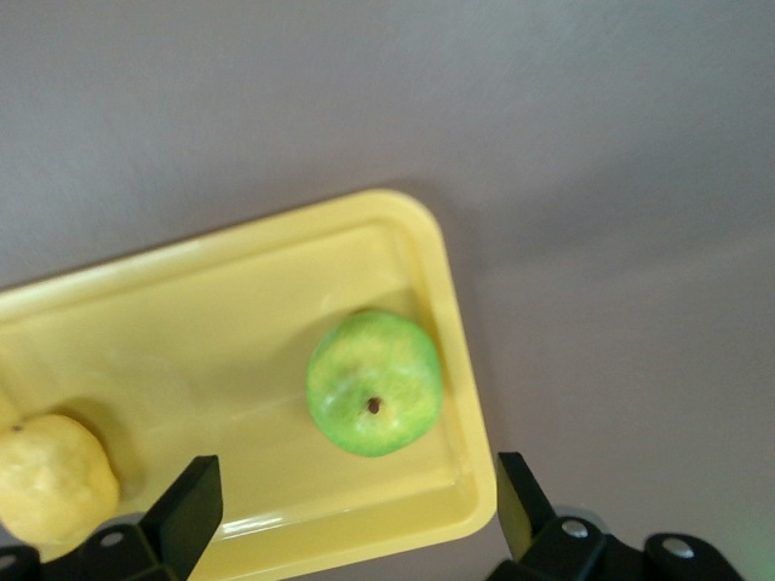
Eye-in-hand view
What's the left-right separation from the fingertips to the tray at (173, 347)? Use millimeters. left: 131 mm
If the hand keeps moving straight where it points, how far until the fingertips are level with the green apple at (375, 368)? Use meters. 0.089 m
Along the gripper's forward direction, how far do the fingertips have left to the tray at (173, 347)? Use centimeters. 14.7 cm
